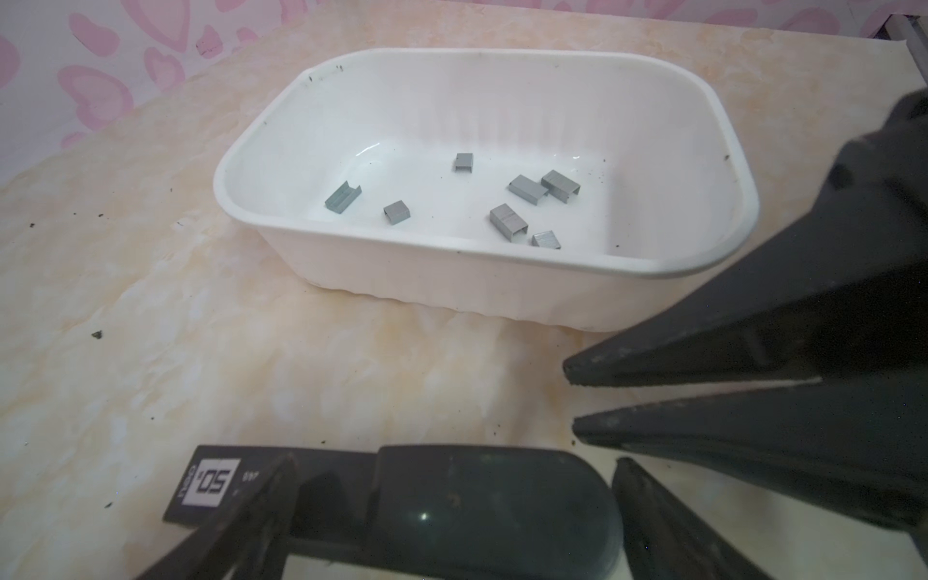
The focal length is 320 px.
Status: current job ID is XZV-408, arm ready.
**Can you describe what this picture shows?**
A white plastic tray holding several small grey metal staple pieces sits on a marbled beige surface, with a black stapler-like object and dark gripper fingers in the foreground.

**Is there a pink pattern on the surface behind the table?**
Yes, the surface behind it has pink heart shapes on a paler background.

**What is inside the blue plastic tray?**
The tray is white, not blue, and it holds several small grey metal pieces that look like staples.

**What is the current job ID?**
The current job ID is XZV-408.

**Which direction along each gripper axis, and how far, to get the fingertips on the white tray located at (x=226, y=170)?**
The three-part move needed to put the fingertips on the white tray located at (x=226, y=170) is 11.1 cm left, 6.4 cm up and 11.1 cm forward.

